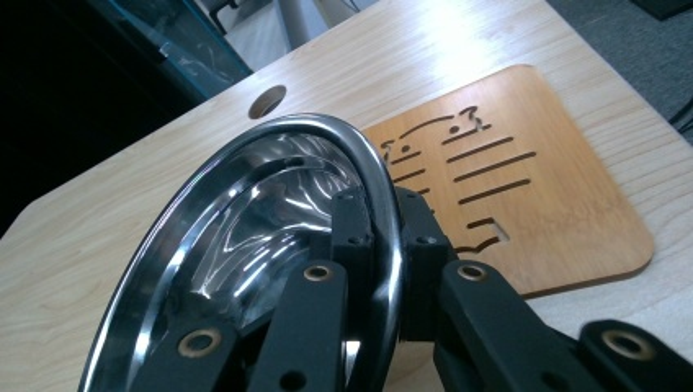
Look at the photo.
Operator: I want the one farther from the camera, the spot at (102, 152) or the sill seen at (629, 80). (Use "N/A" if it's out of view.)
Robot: N/A
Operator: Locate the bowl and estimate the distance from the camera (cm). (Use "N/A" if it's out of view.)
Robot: (252, 245), 16.6 cm
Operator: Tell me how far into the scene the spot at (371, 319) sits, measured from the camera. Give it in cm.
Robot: About 7.4 cm.
